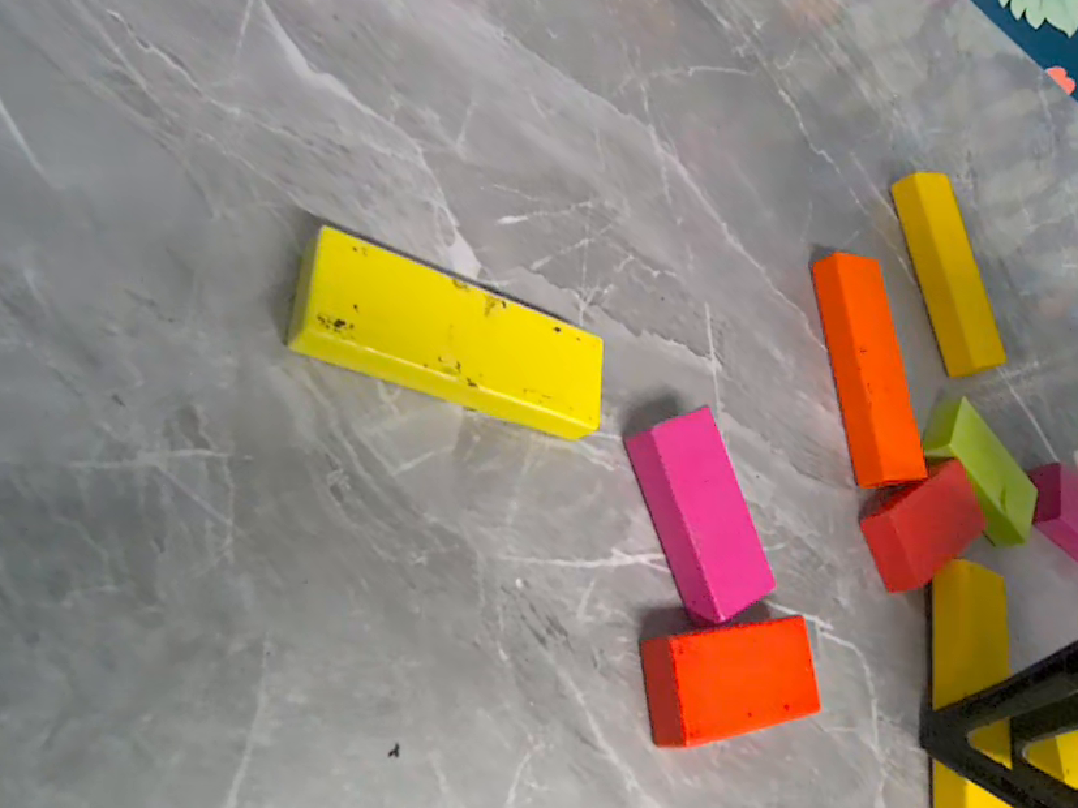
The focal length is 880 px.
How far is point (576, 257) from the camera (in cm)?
28.8
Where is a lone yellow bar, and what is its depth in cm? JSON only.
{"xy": [446, 334], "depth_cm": 23.6}
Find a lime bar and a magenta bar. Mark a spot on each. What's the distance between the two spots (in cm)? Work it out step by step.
Lime bar: at (980, 471), depth ≈ 37.3 cm
Magenta bar: at (698, 514), depth ≈ 27.0 cm
Difference in the image plane ≈ 13.3 cm
Depth difference = 37.3 - 27.0 = 10.3 cm
Distance = sqrt(difference in the image plane^2 + depth difference^2) = sqrt(13.3^2 + 10.3^2) = 16.8 cm
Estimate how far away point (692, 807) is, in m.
0.257
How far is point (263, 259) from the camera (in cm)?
22.5
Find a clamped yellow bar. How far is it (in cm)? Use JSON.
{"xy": [969, 640], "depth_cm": 33.7}
